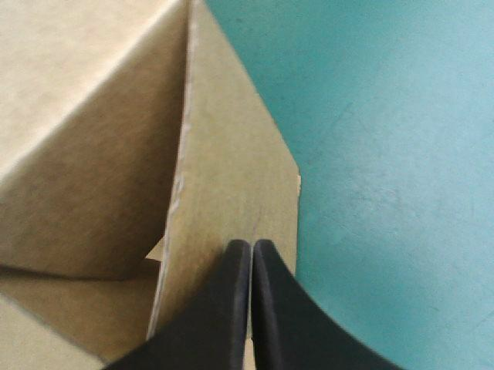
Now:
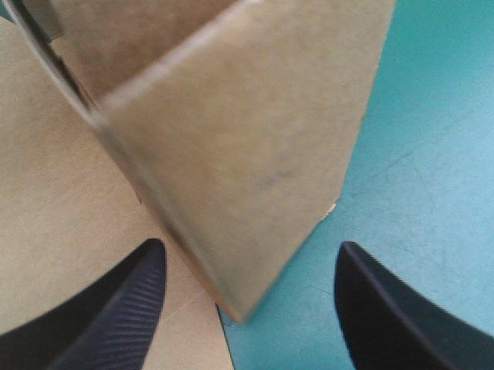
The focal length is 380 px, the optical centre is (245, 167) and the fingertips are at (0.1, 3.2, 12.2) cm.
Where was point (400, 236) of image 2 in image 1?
[357, 187]
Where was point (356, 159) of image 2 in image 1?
[304, 126]
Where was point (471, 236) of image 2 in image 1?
[418, 169]
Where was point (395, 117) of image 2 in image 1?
[327, 73]
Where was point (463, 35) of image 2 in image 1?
out of view
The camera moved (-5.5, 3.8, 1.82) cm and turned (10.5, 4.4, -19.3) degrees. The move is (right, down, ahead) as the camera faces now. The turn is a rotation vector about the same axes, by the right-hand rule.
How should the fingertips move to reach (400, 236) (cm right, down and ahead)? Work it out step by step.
Match in image 1: (357, 187)
Lens distortion: small
Without the rotation = (357, 187) rotated by (-10.5, -4.4, 19.3) degrees = (305, 288)
Shift in x = 305 - 400 = -95 px
Pixels from centre = 305 - 245 = 60 px
Depth = (focal length × move right - pixels from centre × move ahead) / shift = (380 × (-5.5) - 60 × 1.82) / (-95) = (-2090 - 109.2) / (-95) = -2199.2 / (-95) = 23.1 cm
Right of the camera = (x - centre x) × depth / focal length = (400 - 245) × 23.1 / 380 = 9.4 cm
Down from the camera = (y - centre y) × depth / focal length = (236 - 167) × 23.1 / 380 = 4.2 cm
From the fingertips = (right, down, depth) - fingertips = (9.4, 4.2, 23.1) - (0.1, 3.2, 12.2) = (9.3, 1.0, 10.9) cm
Between the fingers? no
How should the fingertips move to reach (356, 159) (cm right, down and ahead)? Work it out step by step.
Match in image 1: (304, 126)
Lens distortion: small
Without the rotation = (304, 126) rotated by (-10.5, -4.4, 19.3) degrees = (273, 211)
Shift in x = 273 - 356 = -83 px
Pixels from centre = 273 - 245 = 28 px
Depth = (focal length × move right - pixels from centre × move ahead) / shift = (380 × (-5.5) - 28 × 1.82) / (-83) = (-2090 - 50.96) / (-83) = -2140.96 / (-83) = 25.8 cm
Right of the camera = (x - centre x) × depth / focal length = (356 - 245) × 25.8 / 380 = 7.5 cm
Down from the camera = (y - centre y) × depth / focal length = (159 - 167) × 25.8 / 380 = -0.5 cm
From the fingertips = (right, down, depth) - fingertips = (7.5, -0.5, 25.8) - (0.1, 3.2, 12.2) = (7.4, -3.7, 13.6) cm
Between the fingers? no
